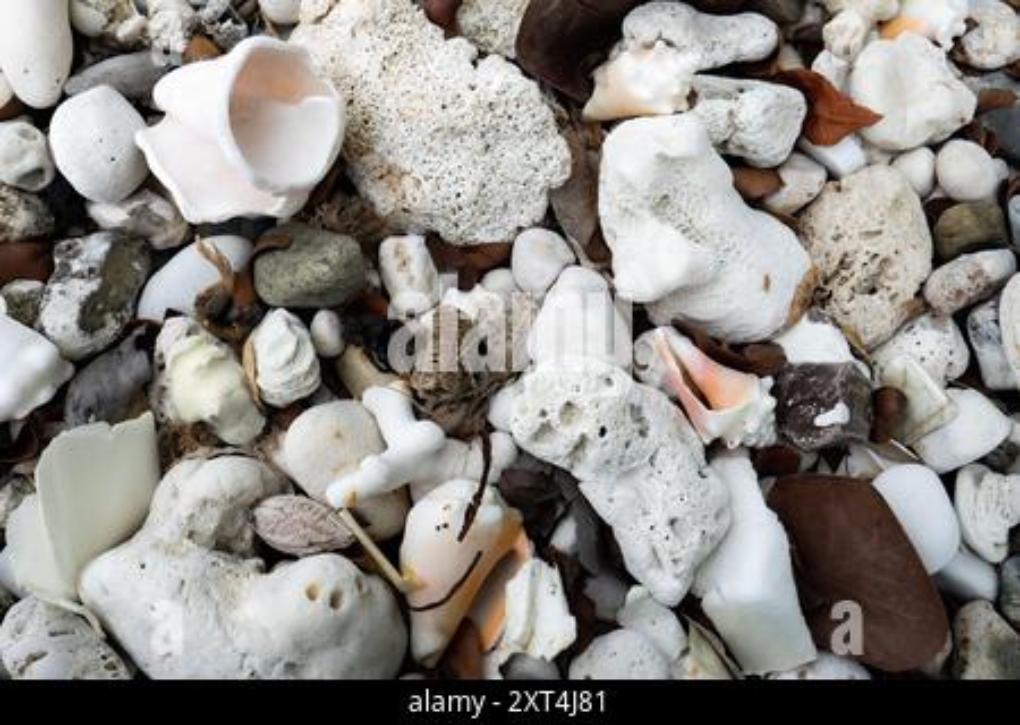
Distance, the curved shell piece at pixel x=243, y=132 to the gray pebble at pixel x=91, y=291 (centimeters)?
6.3 centimeters
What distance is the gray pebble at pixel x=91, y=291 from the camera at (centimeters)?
49.2 centimeters or so.
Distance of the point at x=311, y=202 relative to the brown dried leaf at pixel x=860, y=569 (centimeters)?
Around 19.0 centimeters, point to point.
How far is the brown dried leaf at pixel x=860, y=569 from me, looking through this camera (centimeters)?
47.8 centimeters, roughly.
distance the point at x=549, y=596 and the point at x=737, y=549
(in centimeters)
Approximately 5.4 centimeters.
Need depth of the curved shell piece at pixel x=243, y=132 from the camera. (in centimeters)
Close to 49.2 centimeters.
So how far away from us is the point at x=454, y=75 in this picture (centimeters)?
50.6 centimeters.
